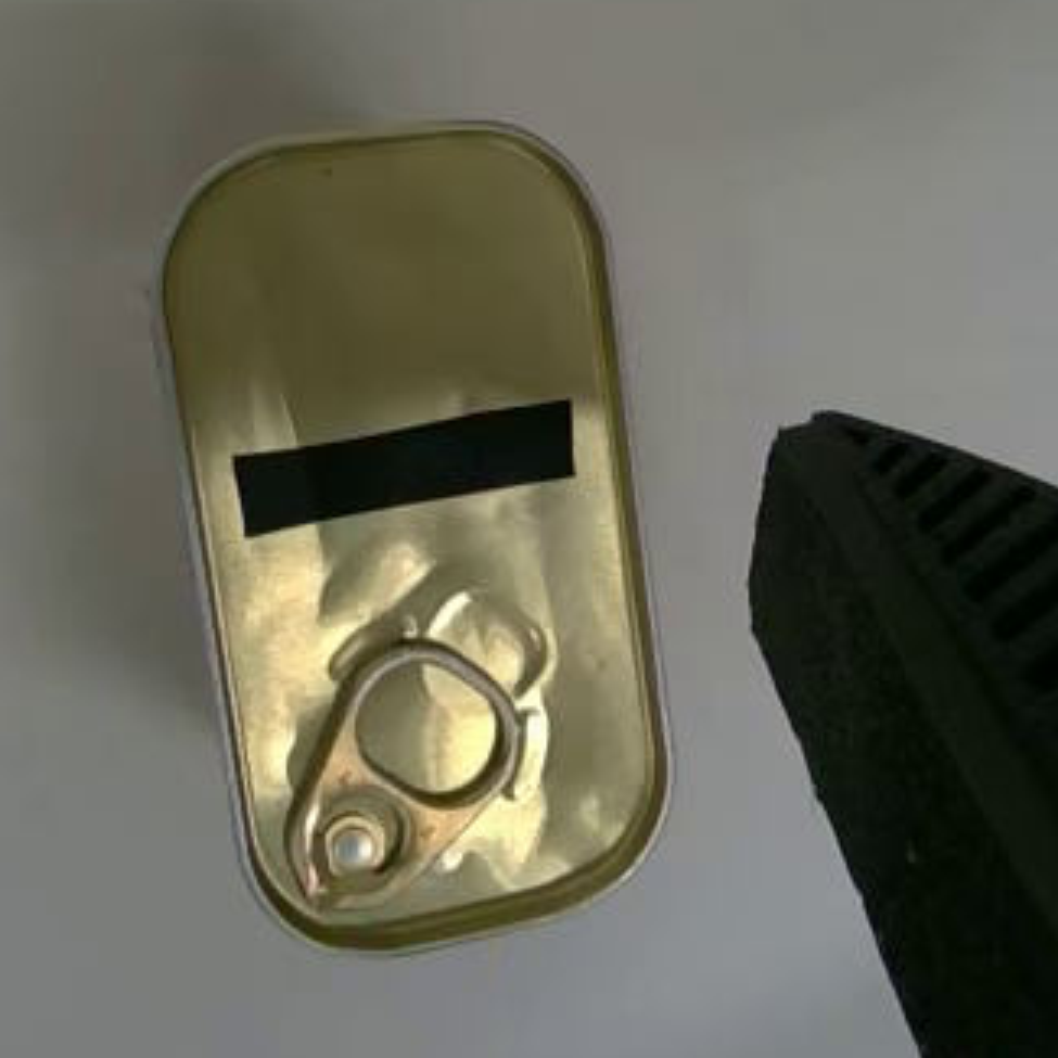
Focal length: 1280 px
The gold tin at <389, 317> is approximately 0.053 m in width.
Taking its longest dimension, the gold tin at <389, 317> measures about 0.095 m.
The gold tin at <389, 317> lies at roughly 0.147 m from the camera.
